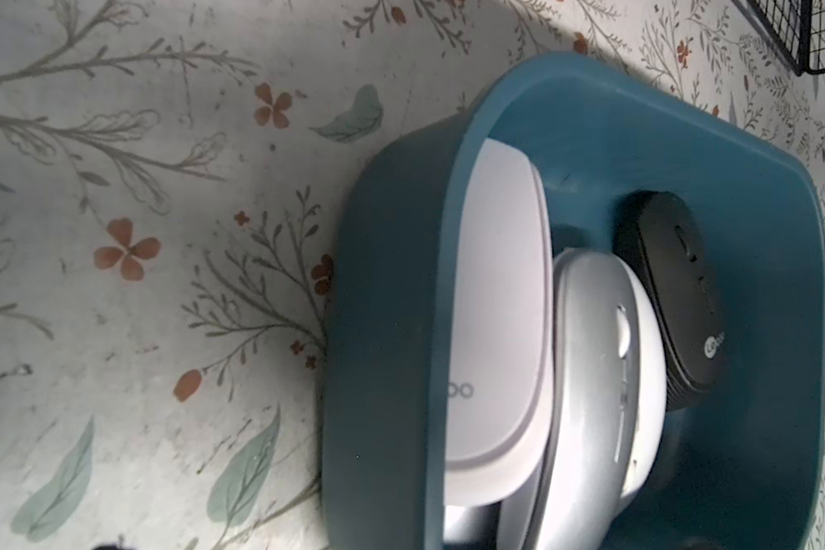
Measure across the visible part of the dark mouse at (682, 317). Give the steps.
Actual size ≈ 9.0 cm
Endpoints: (641, 193), (707, 390)
Apparent size = √((707 − 641)² + (390 − 193)²) = 208 px
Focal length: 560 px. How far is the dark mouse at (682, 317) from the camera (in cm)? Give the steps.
Depth = focal length × actual size ÷ apparent size = 560 × 9.0 ÷ 208 = 24.2 cm
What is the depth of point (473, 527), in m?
0.184
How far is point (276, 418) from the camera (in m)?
0.163
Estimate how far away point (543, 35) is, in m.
0.236
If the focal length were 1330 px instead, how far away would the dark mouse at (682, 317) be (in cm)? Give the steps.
Depth = focal length × actual size ÷ apparent size = 1330 × 9.0 ÷ 208 = 57.5 cm
